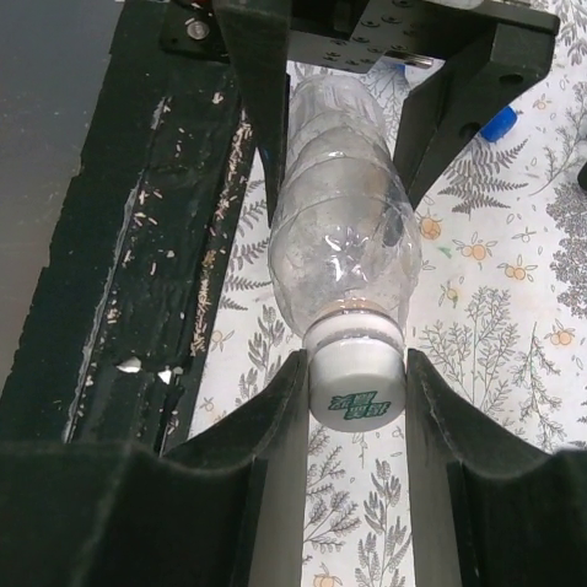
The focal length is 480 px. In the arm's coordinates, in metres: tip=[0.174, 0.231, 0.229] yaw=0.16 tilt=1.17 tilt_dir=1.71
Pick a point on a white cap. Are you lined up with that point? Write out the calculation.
White cap: pixel (356, 367)
Going straight down, the gripper lands at: (361, 362)
Error right in the picture ≈ -0.002 m
Error up in the picture ≈ -0.005 m
Picture right, in the arm's axes = (cos(yaw), sin(yaw)) = (cos(0.16), sin(0.16)) = (0.987, 0.159)
Picture up, in the arm's axes = (-sin(yaw), cos(yaw)) = (-0.159, 0.987)
Move = error right · picture right + error up · picture up = -0.002 · (0.987, 0.159) + (-0.005) · (-0.159, 0.987) = (-0.001, -0.005) m
Goal = tip + move = (0.174, 0.231) + (-0.001, -0.005) = (0.173, 0.226) m
Length of the move = √((-0.001)² + (-0.005)²) = 0.005 m
Lined up (within 0.02 m)? 0.005 < 0.02, so yes
